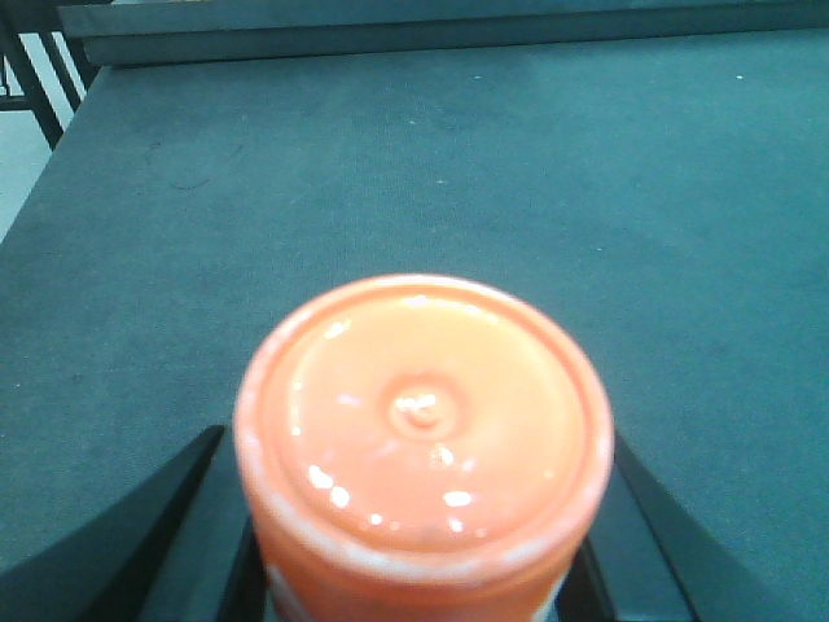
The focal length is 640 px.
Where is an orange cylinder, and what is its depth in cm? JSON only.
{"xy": [424, 426], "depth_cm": 8.2}
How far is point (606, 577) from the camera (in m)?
0.08
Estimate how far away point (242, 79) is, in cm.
83.3
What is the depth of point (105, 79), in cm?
84.3
